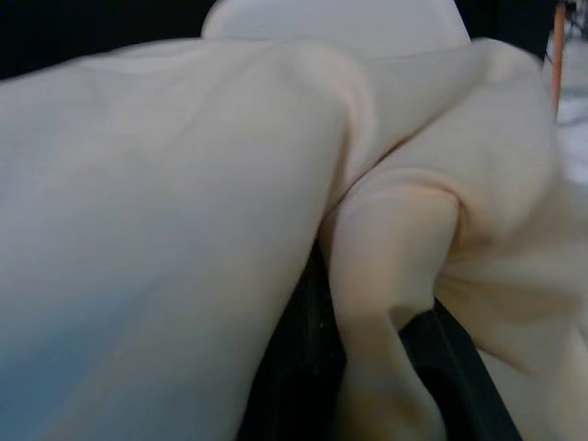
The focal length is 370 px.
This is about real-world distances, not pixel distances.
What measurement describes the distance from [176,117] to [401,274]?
0.204ft

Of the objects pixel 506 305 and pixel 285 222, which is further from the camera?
pixel 506 305

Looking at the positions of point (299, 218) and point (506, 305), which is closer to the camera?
point (299, 218)

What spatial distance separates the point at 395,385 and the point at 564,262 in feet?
0.219

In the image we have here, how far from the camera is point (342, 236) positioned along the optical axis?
0.214 feet

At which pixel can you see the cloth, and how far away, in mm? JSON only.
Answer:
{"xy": [394, 240], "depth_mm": 61}

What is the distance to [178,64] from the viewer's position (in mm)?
108

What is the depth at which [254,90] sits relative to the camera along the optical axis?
8.6cm

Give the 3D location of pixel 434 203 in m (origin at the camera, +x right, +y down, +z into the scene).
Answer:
(0.024, -0.001, 0.065)

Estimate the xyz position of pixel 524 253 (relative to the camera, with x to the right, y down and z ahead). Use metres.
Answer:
(0.056, 0.010, 0.089)

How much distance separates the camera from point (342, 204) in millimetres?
70

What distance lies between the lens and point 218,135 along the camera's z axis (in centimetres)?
8.0

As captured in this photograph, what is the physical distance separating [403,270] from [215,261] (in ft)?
0.103

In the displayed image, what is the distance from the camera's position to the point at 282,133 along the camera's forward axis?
0.255 ft

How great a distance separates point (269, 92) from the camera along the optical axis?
8.5 centimetres

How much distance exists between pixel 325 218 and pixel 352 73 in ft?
0.125

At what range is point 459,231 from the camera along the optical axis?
0.236 feet
